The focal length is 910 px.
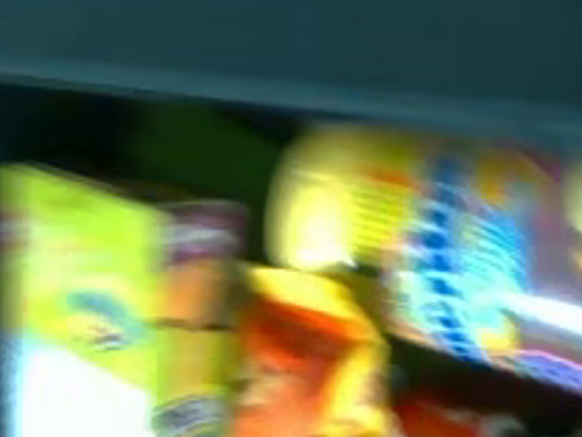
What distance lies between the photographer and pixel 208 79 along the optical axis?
0.659ft

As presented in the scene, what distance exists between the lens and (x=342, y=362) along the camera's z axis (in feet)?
0.70

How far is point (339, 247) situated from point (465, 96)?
0.06 metres

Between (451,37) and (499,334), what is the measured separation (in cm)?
6.7

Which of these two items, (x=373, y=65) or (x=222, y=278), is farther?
(x=222, y=278)

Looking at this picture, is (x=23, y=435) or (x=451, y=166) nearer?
(x=451, y=166)

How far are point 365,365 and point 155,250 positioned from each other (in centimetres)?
5.8

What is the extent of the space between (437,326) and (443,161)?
0.123ft

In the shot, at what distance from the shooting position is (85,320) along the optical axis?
0.809 feet

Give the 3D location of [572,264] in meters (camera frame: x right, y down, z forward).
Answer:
(0.059, 0.010, 0.186)

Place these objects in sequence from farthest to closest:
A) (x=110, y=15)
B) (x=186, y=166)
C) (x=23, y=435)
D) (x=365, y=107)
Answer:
1. (x=186, y=166)
2. (x=23, y=435)
3. (x=110, y=15)
4. (x=365, y=107)

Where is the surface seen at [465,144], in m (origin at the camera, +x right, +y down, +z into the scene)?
(0.040, -0.017, 0.202)

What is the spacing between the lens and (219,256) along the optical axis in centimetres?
23.4

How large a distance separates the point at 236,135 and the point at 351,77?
10.8 cm

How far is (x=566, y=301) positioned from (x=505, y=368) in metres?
0.03

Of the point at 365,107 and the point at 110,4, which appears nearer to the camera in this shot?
the point at 365,107

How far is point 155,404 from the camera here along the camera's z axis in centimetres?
23.2

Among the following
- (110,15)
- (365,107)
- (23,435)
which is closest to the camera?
(365,107)

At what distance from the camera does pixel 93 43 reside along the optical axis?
21.9cm

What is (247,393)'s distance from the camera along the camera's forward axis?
23.3 centimetres

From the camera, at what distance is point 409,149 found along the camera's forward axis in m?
0.21

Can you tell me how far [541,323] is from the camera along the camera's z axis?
192mm

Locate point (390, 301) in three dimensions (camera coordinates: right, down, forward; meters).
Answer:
(0.023, 0.019, 0.208)
